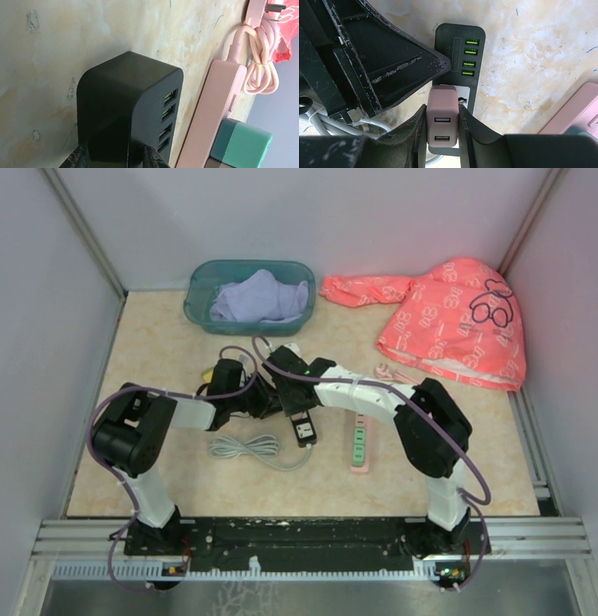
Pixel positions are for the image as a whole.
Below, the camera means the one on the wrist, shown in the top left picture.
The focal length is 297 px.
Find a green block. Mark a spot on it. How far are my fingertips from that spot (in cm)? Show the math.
Where the fingertips would meet: pixel (114, 153), depth ≈ 14.9 cm
Green block: pixel (241, 145), depth ≈ 27.6 cm
Forward = object depth − fingertip depth = 27.6 − 14.9 = 12.7 cm
Right of the fingertips ≈ 11.9 cm
Down from the fingertips ≈ 1.0 cm
Distance = √(forward² + right² + down²) = √(12.7² + 11.9² + 1.0²) = 17.4 cm
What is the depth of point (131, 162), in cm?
13.8
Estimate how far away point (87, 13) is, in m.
0.125
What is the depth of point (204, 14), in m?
0.232
